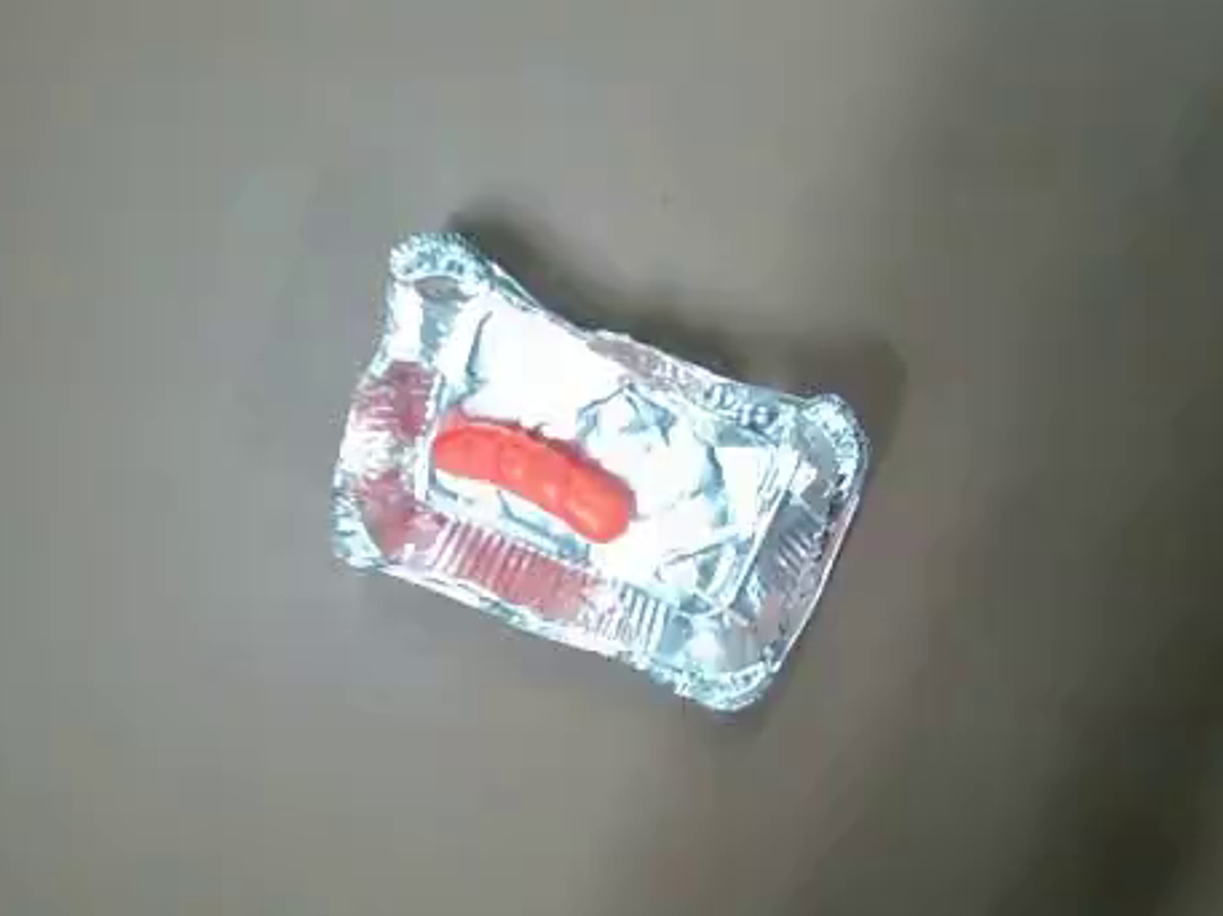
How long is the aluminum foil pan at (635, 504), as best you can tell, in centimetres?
I'd guess 22.7 centimetres.
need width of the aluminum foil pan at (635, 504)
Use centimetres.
roughly 14.2 centimetres
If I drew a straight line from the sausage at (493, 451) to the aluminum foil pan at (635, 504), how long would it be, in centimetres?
Best guess: 7.2 centimetres.
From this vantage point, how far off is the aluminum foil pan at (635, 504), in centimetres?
Approximately 50.7 centimetres.
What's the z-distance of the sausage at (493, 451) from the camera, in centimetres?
Estimated at 49.4 centimetres.
